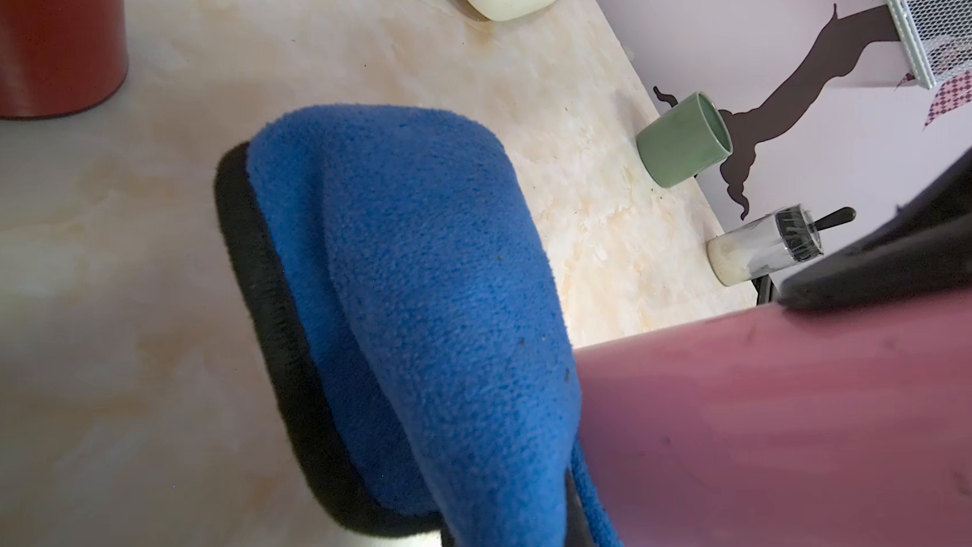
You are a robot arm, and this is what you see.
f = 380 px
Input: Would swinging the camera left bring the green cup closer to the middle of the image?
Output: no
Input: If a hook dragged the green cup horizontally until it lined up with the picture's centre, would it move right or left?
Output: left
